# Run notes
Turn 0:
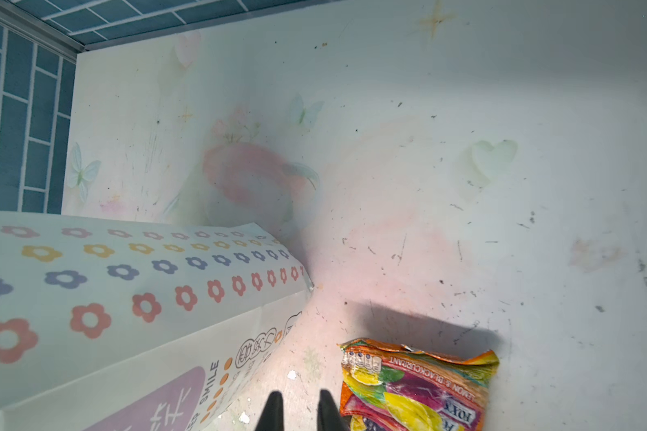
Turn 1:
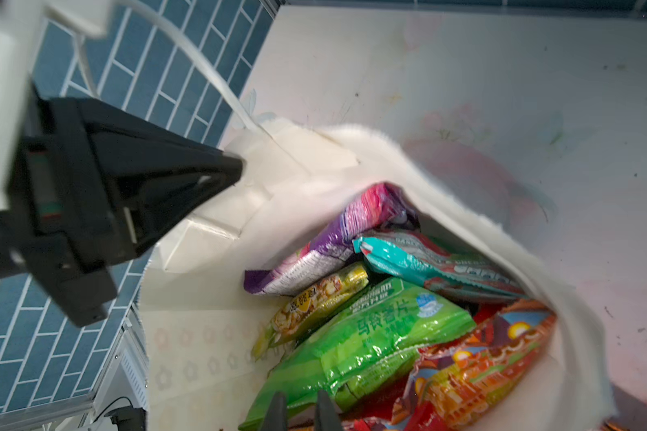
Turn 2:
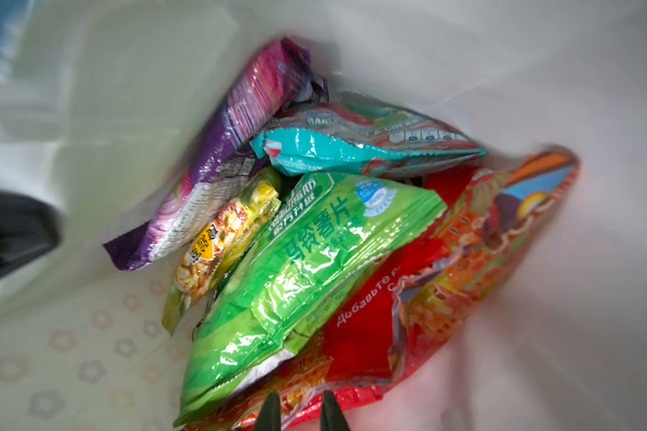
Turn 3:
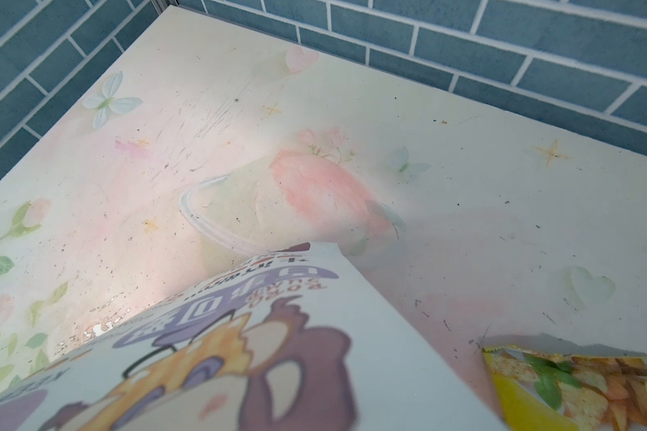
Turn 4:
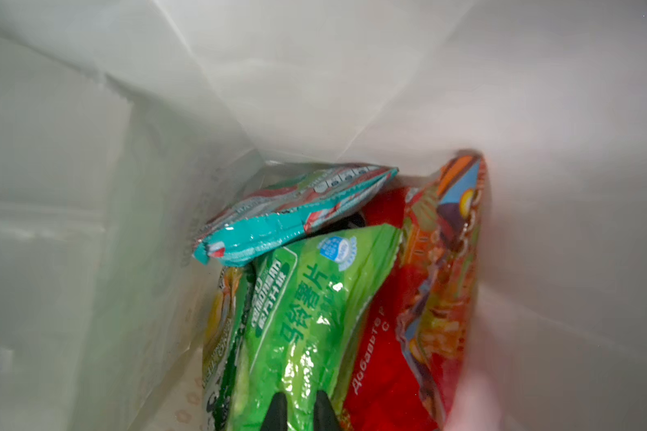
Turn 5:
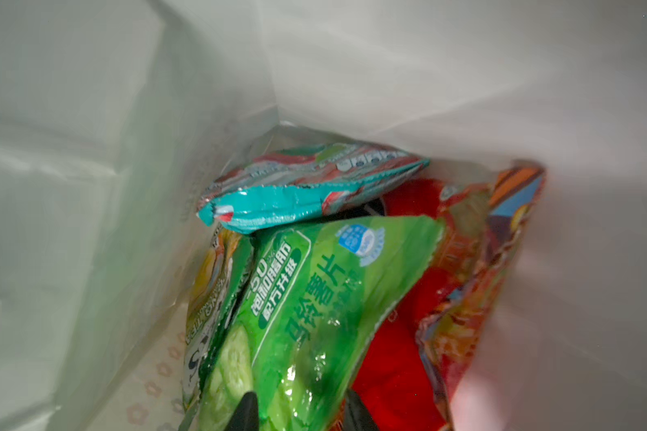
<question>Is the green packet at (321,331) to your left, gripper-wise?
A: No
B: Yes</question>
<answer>A</answer>
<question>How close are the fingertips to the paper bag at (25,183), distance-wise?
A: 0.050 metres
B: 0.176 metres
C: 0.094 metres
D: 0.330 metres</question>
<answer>C</answer>
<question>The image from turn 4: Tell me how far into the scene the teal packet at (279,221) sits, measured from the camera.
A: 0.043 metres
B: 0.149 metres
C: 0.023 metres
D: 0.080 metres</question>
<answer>B</answer>
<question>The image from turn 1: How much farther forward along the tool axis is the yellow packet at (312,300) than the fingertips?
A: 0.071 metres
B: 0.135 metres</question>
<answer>B</answer>
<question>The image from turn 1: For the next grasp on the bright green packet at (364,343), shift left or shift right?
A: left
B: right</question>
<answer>B</answer>
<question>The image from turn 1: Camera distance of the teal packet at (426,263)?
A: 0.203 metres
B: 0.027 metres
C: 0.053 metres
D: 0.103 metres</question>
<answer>A</answer>
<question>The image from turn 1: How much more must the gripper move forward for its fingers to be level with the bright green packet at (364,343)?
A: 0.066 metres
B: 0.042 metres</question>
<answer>A</answer>
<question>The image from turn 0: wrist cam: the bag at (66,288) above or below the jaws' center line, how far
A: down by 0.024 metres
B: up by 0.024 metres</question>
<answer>B</answer>
